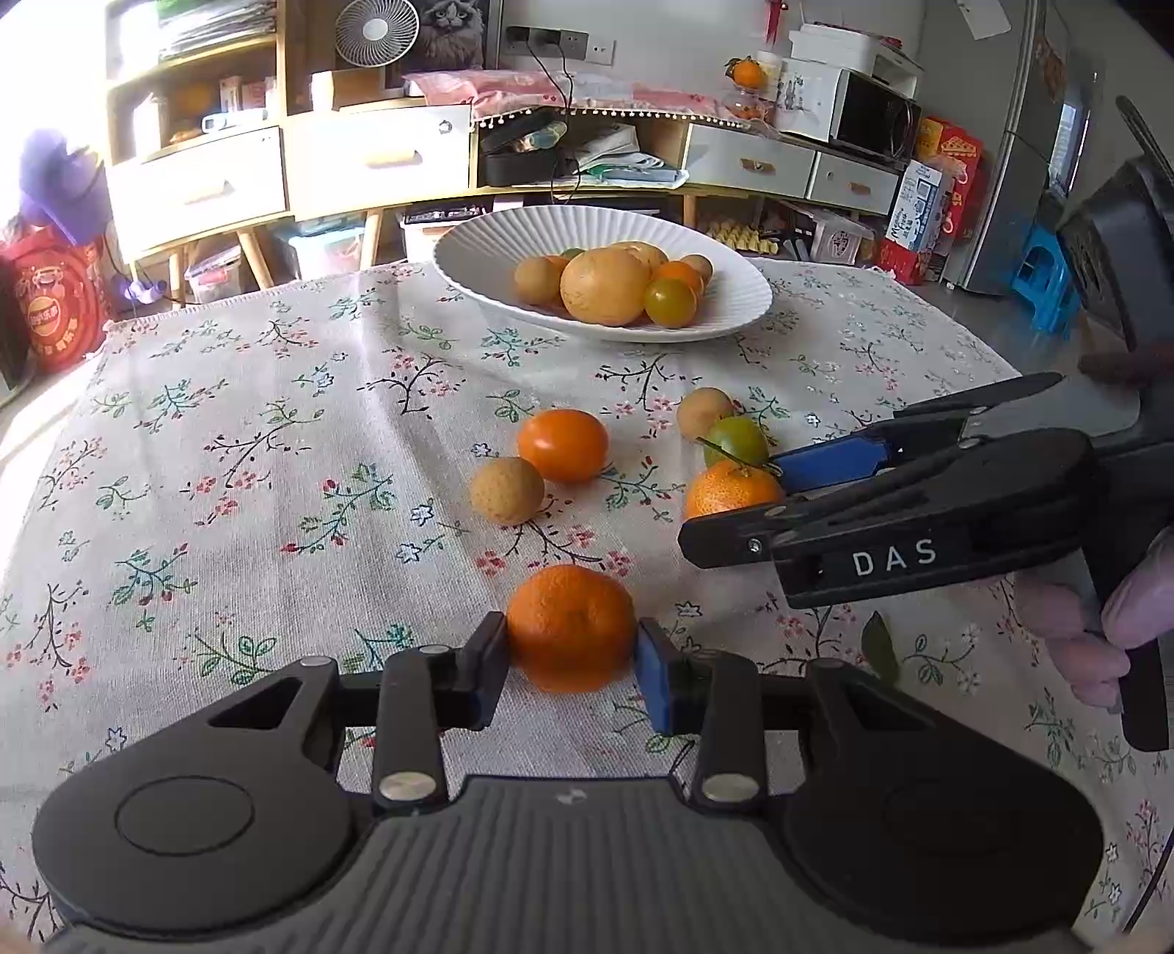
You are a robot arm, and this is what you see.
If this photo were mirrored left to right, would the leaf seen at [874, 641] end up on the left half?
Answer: Yes.
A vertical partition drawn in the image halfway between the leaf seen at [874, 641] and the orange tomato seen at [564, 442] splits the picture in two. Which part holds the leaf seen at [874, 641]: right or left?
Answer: Right.
